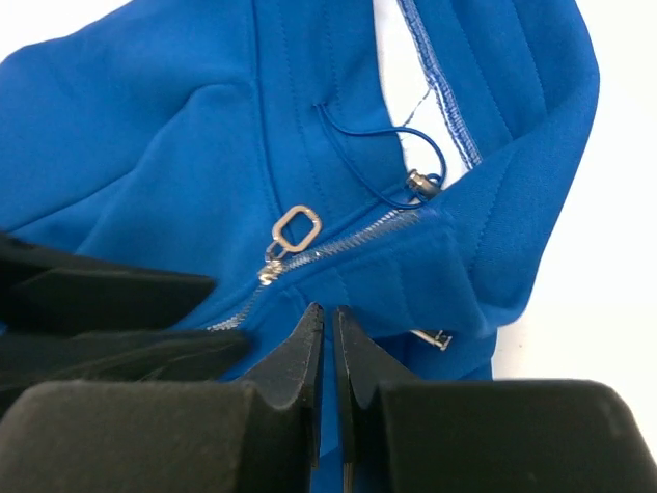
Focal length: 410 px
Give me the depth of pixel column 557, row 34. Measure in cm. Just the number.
17.4

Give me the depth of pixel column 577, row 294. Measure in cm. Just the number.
17.6

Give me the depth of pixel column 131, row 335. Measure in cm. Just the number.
15.1

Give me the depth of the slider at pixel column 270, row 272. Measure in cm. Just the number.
18.8

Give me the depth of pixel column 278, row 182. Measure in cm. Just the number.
20.7

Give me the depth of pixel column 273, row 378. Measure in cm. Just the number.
8.1

